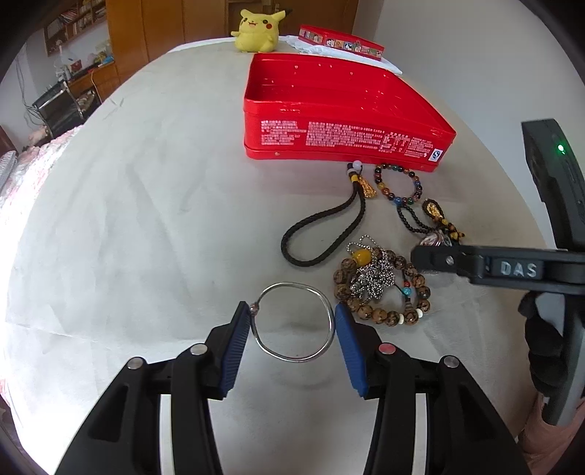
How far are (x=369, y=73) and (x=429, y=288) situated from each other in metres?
0.39

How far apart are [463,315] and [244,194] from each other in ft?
0.77

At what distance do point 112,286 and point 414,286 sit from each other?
0.823 feet

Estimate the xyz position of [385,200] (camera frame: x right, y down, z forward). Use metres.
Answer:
(0.094, -0.049, 0.211)

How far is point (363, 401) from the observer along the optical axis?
12.2cm

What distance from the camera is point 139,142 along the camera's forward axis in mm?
227

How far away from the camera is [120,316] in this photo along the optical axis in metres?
0.13

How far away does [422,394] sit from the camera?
12.1cm

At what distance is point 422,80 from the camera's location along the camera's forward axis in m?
0.73

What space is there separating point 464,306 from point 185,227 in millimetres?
264

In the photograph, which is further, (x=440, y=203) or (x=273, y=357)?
(x=440, y=203)

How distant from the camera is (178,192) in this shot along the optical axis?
0.19 metres

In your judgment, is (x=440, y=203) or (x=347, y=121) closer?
(x=347, y=121)

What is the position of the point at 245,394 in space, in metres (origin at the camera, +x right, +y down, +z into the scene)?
(-0.030, 0.093, 0.119)

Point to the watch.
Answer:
(434, 239)

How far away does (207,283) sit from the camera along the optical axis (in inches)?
6.00

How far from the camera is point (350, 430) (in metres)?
0.11
